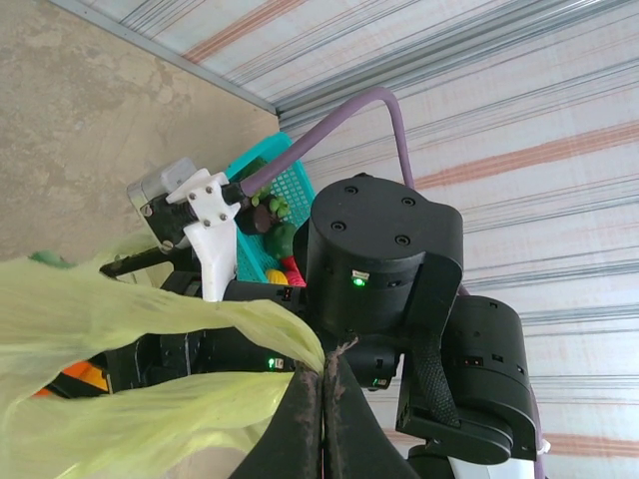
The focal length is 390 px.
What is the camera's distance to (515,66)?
0.737 metres

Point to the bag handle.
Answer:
(200,309)

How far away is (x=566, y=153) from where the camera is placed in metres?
0.699

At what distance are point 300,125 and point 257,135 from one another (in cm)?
16.0

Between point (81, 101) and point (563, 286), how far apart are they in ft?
2.706

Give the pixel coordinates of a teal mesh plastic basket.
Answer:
(295,187)

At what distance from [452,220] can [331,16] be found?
0.624 metres

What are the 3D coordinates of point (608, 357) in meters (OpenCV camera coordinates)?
(0.509, 0.210, 0.668)

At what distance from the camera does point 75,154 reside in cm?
48.1

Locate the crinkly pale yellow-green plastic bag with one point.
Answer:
[120, 317]

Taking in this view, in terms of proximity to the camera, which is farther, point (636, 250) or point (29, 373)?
point (636, 250)

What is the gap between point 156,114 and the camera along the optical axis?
604 millimetres

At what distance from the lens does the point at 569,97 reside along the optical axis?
69.6 centimetres

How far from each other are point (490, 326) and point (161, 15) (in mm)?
648

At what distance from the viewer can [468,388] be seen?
199 millimetres

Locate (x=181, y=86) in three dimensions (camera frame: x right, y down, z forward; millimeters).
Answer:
(-230, -259, 664)

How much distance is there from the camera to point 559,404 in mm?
700

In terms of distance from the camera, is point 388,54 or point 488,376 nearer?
point 488,376

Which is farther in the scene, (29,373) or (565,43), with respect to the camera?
(565,43)

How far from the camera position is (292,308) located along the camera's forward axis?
0.218 m
